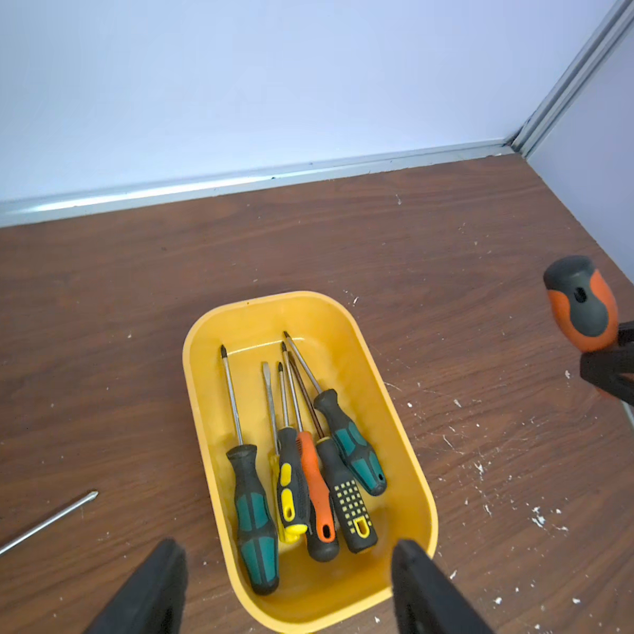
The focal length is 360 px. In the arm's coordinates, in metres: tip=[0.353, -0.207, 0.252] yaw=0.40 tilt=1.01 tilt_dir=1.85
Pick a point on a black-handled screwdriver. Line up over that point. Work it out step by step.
Black-handled screwdriver: pixel (359, 454)
Going straight down, the gripper lands at: (236, 555)
Gap right in the picture ~ 0.108 m
Gap up in the picture ~ 0.075 m
Picture right, in the arm's axes = (cos(yaw), sin(yaw)) = (cos(0.40), sin(0.40)) = (0.921, 0.389)
Picture up, in the arm's axes = (-sin(yaw), cos(yaw)) = (-0.389, 0.921)
Move = gap right * picture right + gap up * picture up = 0.108 * (0.921, 0.389) + 0.075 * (-0.389, 0.921) = (0.070, 0.111) m
Target = tip + move = (0.353, -0.207) + (0.070, 0.111) = (0.423, -0.096) m
Length of the move = sqrt(0.070**2 + 0.111**2) = 0.131 m
Already lined up (within 0.02 m)? 0.131 >= 0.02, so no
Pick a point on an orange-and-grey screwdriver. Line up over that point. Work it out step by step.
Orange-and-grey screwdriver: pixel (584, 307)
Going straight down, the gripper lands at: (236, 555)
Gap right in the picture ~ 0.162 m
Gap up in the picture ~ 0.103 m
Picture right, in the arm's axes = (cos(yaw), sin(yaw)) = (cos(0.40), sin(0.40)) = (0.921, 0.389)
Picture up, in the arm's axes = (-sin(yaw), cos(yaw)) = (-0.389, 0.921)
Move = gap right * picture right + gap up * picture up = 0.162 * (0.921, 0.389) + 0.103 * (-0.389, 0.921) = (0.109, 0.158) m
Target = tip + move = (0.353, -0.207) + (0.109, 0.158) = (0.462, -0.049) m
Length of the move = sqrt(0.109**2 + 0.158**2) = 0.192 m
Already lined up (within 0.02 m)? 0.192 >= 0.02, so no
